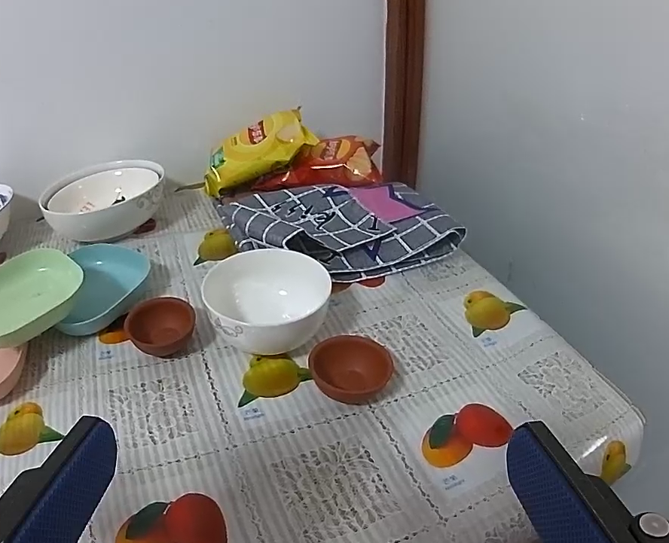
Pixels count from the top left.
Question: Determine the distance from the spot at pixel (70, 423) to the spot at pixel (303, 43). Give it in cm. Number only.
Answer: 67.8

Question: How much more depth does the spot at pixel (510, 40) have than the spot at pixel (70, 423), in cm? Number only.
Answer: 22.6

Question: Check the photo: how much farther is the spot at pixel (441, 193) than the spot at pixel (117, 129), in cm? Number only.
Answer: 15.7

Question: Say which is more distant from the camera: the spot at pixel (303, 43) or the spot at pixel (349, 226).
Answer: spot at pixel (303, 43)

